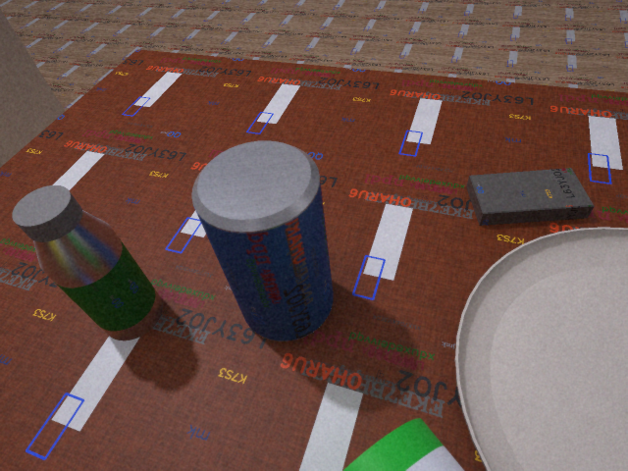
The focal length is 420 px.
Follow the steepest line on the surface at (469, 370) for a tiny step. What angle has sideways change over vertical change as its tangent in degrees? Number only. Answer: 62
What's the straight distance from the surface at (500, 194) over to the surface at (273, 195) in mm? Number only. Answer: 212
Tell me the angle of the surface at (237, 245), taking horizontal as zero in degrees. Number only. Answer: 90
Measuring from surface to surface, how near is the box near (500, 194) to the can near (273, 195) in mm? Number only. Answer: 128
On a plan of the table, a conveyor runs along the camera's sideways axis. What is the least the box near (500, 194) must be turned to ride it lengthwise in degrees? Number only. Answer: 0
